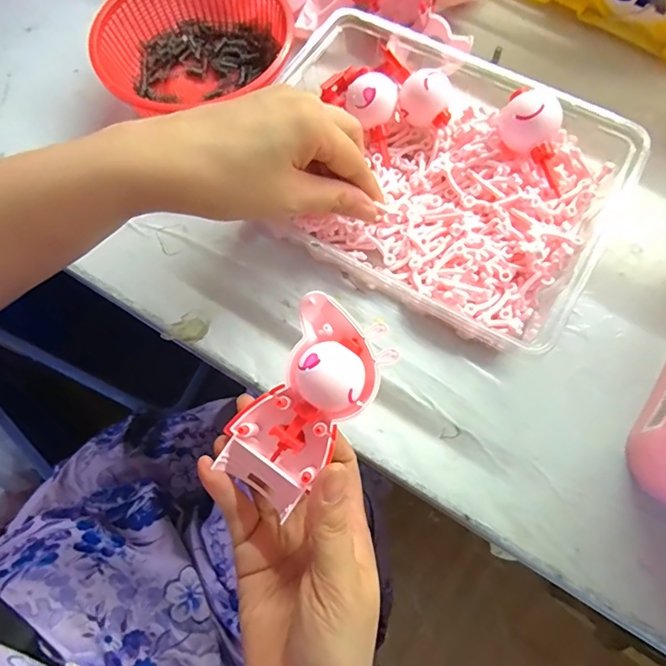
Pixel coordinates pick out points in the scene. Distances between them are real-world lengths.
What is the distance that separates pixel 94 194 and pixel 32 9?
0.304m

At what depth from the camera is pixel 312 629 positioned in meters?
0.202

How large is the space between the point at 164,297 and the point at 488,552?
2.775 ft

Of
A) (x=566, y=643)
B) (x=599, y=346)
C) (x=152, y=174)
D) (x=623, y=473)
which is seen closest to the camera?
(x=152, y=174)

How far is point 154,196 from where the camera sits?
0.217m

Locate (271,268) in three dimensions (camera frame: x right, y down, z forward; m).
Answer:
(-0.040, -0.042, 0.302)

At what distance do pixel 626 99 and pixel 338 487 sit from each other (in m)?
0.383

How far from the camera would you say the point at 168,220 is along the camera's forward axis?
31.5 cm

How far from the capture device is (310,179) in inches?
9.49

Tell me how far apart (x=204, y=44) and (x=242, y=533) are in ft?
1.160

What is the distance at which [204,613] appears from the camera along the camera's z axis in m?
0.328

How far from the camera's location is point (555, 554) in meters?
0.241

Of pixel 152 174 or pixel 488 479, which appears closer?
pixel 152 174

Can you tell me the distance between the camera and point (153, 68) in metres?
0.354

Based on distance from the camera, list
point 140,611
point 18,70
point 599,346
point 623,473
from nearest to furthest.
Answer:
point 623,473
point 599,346
point 140,611
point 18,70

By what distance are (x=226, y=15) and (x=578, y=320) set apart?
0.347m

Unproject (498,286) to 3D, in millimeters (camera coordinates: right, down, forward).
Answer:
(100, -28, 277)

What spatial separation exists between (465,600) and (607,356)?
78.3 cm

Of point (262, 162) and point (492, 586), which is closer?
point (262, 162)

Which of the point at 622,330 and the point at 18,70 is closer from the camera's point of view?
the point at 622,330

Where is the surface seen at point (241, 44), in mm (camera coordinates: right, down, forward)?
(-70, -219, 348)

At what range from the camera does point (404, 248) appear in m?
0.291

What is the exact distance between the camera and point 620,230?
29.9 centimetres
